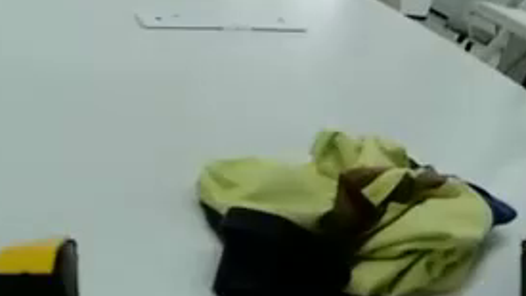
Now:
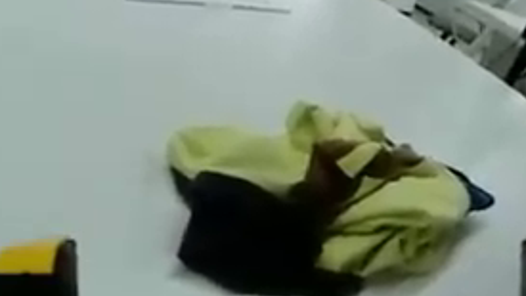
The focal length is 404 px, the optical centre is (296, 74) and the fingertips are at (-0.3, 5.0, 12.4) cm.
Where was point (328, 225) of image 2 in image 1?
[356, 251]
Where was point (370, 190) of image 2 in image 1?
[395, 215]
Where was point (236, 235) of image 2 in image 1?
[268, 267]
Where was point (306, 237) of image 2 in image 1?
[336, 265]
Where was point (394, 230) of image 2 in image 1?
[420, 253]
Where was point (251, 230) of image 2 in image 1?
[282, 261]
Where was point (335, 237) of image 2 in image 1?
[363, 263]
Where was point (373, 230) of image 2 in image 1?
[400, 254]
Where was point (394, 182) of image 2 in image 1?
[419, 205]
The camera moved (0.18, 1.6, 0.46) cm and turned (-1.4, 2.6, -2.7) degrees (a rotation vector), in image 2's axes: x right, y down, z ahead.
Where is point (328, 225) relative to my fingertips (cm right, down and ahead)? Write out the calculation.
Match in image 1: (356, 251)
Lens distortion: too large to triangulate
Depth by eye ≈ 24.1 cm
Right of the camera ≈ 2.0 cm
Down from the camera ≈ 9.5 cm
Offset = (right, down, depth) - fingertips = (2.0, 9.5, 24.1) - (-0.3, 5.0, 12.4) = (2.3, 4.5, 11.7) cm
Would the fingertips close on that exact spot? no
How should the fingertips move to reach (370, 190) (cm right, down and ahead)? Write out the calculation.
Match in image 1: (395, 215)
Lens distortion: too large to triangulate
Depth by eye ≈ 26.2 cm
Right of the camera ≈ 5.0 cm
Down from the camera ≈ 7.8 cm
Offset = (right, down, depth) - fingertips = (5.0, 7.8, 26.2) - (-0.3, 5.0, 12.4) = (5.3, 2.8, 13.8) cm
Would the fingertips close on that exact spot? no
